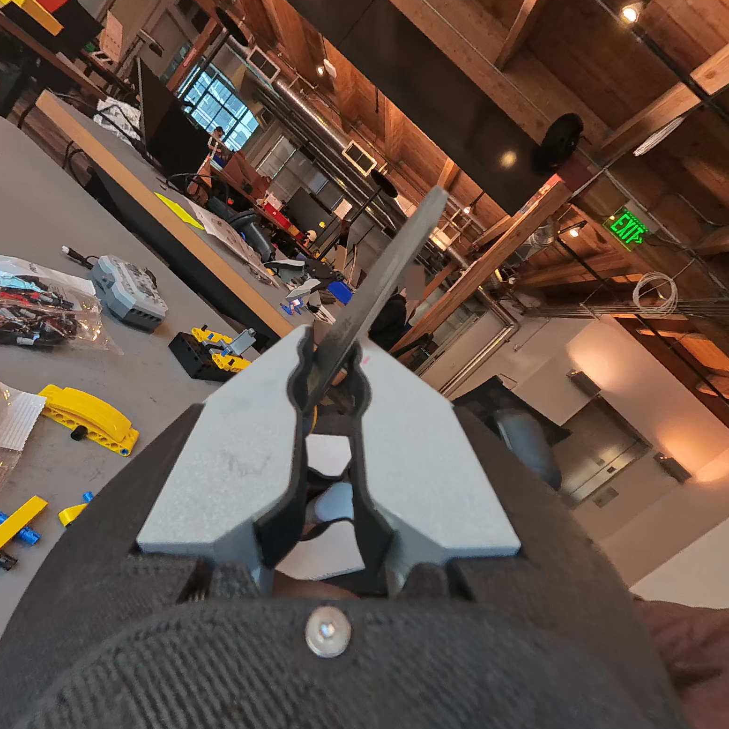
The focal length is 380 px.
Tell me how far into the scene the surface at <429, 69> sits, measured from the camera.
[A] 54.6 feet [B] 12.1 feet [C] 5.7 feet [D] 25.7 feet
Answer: [B] 12.1 feet
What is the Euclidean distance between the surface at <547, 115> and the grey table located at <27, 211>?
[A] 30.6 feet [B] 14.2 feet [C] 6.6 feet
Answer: [B] 14.2 feet
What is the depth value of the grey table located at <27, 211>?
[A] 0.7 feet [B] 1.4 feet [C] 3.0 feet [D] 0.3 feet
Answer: [B] 1.4 feet
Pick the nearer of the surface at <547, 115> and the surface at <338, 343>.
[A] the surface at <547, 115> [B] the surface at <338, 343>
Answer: [B] the surface at <338, 343>
